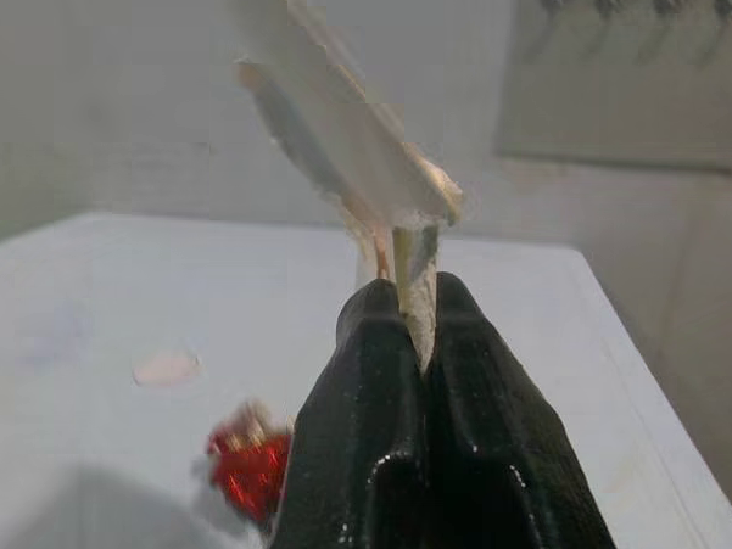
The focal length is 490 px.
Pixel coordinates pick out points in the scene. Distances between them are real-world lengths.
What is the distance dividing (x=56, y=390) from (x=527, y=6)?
64.5cm

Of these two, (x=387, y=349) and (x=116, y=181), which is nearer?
(x=387, y=349)

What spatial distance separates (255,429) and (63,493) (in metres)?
0.109

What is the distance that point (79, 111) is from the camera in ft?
2.737

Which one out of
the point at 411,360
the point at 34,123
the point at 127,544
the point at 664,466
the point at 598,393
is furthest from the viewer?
the point at 34,123

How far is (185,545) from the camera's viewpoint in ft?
0.795

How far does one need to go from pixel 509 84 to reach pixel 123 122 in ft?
2.075

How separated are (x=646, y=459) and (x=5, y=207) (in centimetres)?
103.2

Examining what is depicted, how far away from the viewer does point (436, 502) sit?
0.062 meters

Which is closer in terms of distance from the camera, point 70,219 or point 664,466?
point 664,466

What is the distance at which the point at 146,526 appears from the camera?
0.823ft

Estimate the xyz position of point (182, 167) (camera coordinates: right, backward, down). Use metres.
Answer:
(-0.318, -0.839, -0.184)

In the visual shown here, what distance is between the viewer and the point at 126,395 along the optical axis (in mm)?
356

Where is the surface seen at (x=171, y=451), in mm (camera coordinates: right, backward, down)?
(-120, -300, 109)

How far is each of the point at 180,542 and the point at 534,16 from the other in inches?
25.70

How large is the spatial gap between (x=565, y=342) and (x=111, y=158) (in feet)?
2.570

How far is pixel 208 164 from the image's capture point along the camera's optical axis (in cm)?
83.4

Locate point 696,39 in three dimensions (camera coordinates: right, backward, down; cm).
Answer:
(39.1, -58.2, -27.9)

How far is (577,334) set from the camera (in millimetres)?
472

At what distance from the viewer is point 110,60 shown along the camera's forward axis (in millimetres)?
821

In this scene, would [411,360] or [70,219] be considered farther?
[70,219]

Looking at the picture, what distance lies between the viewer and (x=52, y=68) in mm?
829

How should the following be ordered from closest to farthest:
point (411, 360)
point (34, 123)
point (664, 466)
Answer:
1. point (411, 360)
2. point (664, 466)
3. point (34, 123)
